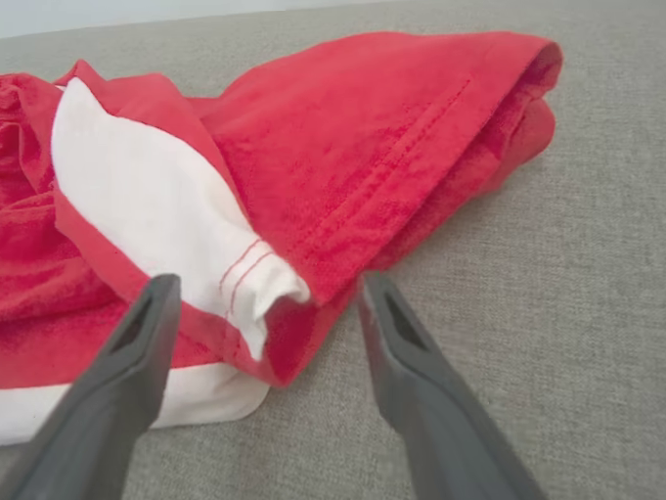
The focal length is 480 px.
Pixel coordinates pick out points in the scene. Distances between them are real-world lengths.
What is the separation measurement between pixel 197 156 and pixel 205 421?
8.4 cm

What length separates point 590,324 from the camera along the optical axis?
0.494ft

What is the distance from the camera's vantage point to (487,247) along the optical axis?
6.88 inches

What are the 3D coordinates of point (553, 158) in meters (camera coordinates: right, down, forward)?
(0.088, -0.037, 0.202)

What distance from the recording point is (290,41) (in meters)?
0.33

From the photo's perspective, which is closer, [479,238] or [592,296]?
[592,296]

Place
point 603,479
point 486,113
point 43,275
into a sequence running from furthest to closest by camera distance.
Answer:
point 43,275, point 486,113, point 603,479

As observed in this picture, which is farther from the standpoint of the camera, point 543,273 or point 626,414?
point 543,273

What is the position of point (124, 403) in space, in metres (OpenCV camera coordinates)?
(-0.035, 0.026, 0.076)

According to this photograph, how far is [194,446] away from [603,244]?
0.15 metres

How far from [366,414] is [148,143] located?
11.5cm

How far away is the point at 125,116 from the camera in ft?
0.60

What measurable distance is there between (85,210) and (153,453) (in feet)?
0.28

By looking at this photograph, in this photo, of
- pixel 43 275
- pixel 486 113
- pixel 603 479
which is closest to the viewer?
pixel 603 479

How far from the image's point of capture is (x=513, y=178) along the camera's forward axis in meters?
0.20

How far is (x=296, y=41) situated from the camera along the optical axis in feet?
1.08

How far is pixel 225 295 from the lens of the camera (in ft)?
0.38

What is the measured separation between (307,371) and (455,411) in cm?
8.4

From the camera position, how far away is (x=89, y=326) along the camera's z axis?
16.7 centimetres

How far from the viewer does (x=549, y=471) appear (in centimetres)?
12.7

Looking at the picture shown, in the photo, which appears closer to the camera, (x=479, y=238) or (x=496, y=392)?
(x=496, y=392)

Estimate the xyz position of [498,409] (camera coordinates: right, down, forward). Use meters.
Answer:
(0.047, 0.045, 0.138)

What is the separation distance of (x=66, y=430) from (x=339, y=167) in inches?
4.37
